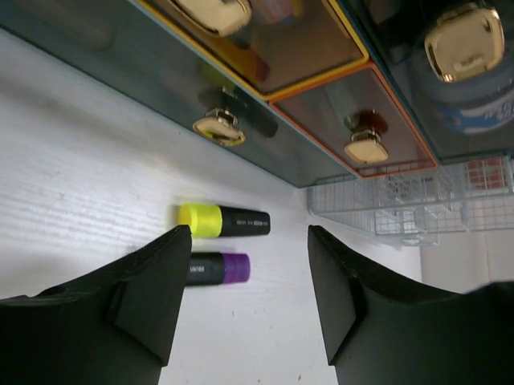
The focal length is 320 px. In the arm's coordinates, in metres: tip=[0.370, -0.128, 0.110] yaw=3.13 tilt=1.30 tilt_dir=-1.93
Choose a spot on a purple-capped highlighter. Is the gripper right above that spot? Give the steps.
Purple-capped highlighter: at (210, 268)
Where the gripper would land: (134, 244)
Offset right in the image: about 0.056 m
Offset up in the image: about -0.015 m
Image right, in the arm's axes = (cos(yaw), sin(yaw)) = (cos(3.13), sin(3.13)) = (-1.000, 0.012)
Image up, in the arm's axes = (-sin(yaw), cos(yaw)) = (-0.012, -1.000)
Move = offset right * image right + offset up * image up = 0.056 * (-1.000, 0.012) + (-0.015) * (-0.012, -1.000) = (-0.056, 0.016) m
New position = tip + move = (0.370, -0.128) + (-0.056, 0.016) = (0.314, -0.112) m
Length of the move = sqrt((-0.056)^2 + 0.016^2) = 0.058 m
Lined up (within 0.02 m)? 0.058 >= 0.02, so no
